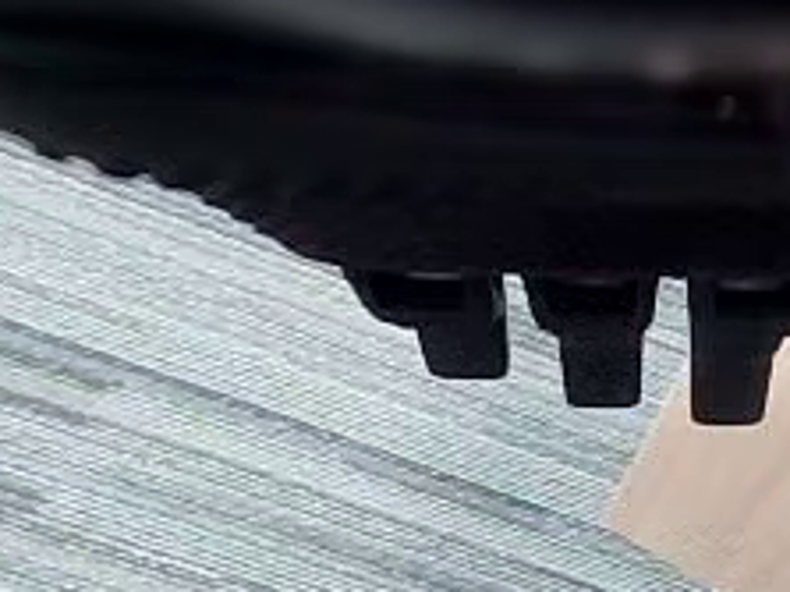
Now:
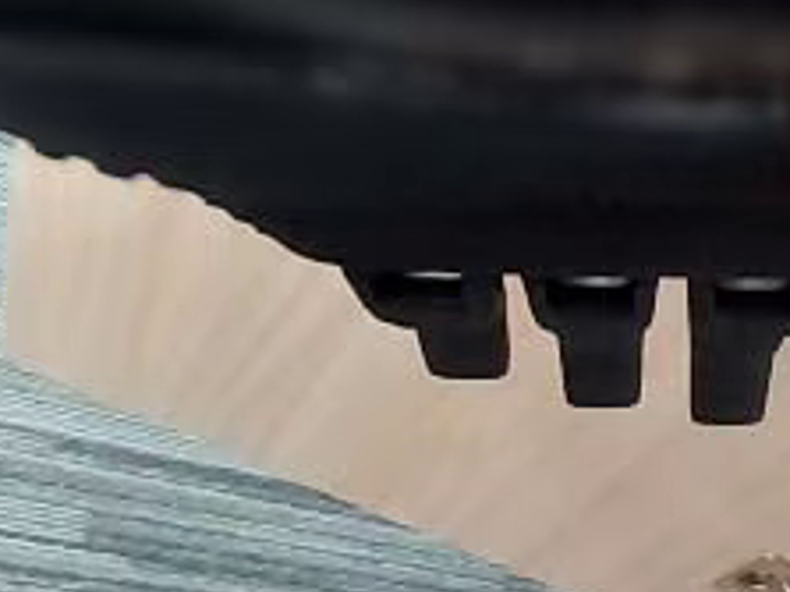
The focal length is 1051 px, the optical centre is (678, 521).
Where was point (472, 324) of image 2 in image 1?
on the gripper
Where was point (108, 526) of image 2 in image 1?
out of view
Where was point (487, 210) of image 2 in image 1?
on the gripper
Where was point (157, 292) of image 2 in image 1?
[781, 477]
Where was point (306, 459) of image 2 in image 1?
out of view
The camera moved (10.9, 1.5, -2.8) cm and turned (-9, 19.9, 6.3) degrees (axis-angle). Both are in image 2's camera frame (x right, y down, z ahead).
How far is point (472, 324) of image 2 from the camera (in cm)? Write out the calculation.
Match in image 1: it moves with the camera, so can't triangulate
Depth by eye ≈ 13.0 cm
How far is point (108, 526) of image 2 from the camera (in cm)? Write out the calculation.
Match in image 1: out of view, so can't triangulate
Depth by eye ≈ 57.4 cm
